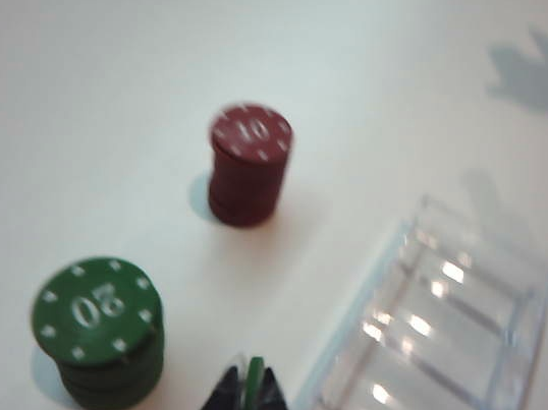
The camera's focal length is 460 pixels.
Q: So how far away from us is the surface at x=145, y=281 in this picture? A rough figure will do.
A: 17 centimeters
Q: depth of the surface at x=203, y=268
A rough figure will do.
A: 23 centimeters
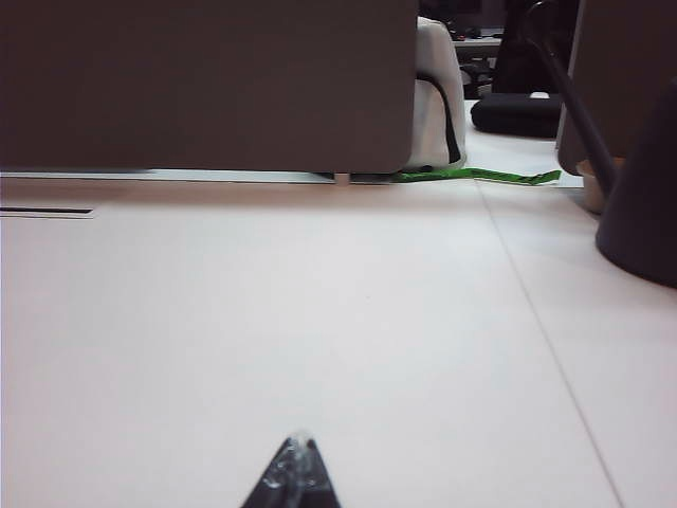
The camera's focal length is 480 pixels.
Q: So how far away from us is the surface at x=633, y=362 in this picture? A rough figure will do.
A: 36 centimeters
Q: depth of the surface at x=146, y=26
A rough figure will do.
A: 63 centimeters
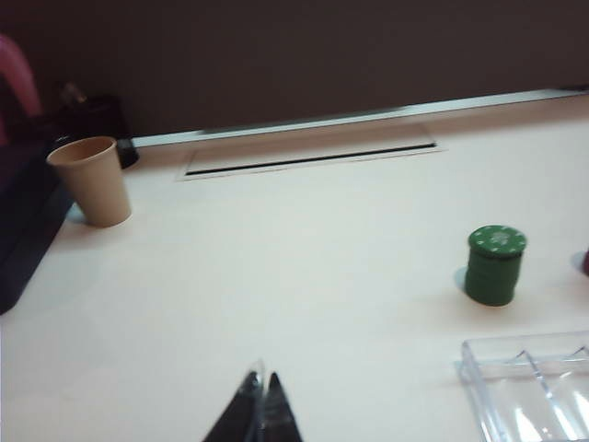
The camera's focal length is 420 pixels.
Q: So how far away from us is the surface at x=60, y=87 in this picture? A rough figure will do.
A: 64 centimeters
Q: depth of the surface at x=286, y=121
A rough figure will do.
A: 71 centimeters
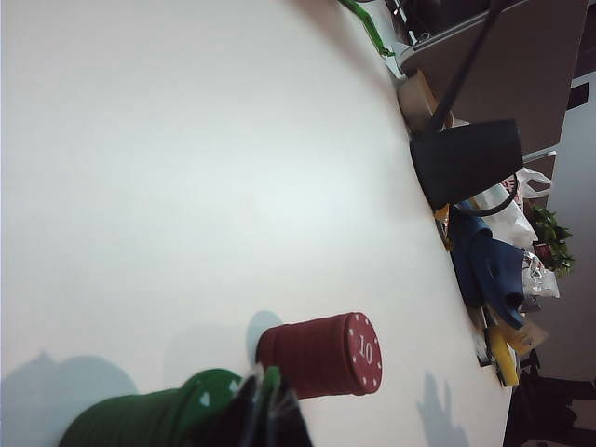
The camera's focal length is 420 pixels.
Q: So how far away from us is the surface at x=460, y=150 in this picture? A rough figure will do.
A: 74 centimeters
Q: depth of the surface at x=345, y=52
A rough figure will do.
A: 56 centimeters
